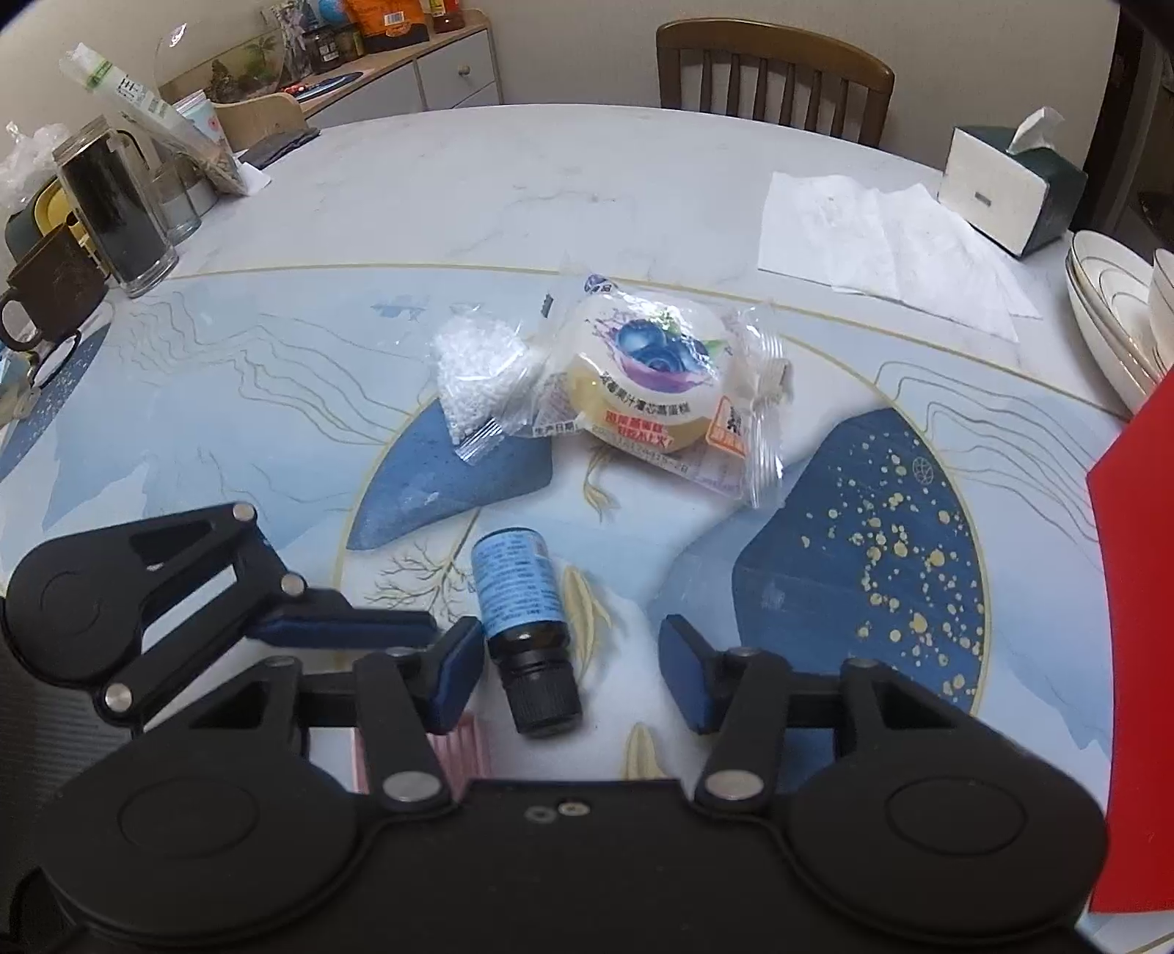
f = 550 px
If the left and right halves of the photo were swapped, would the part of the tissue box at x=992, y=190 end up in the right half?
no
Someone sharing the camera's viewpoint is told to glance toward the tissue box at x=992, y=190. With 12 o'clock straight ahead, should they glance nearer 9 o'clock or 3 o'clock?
3 o'clock
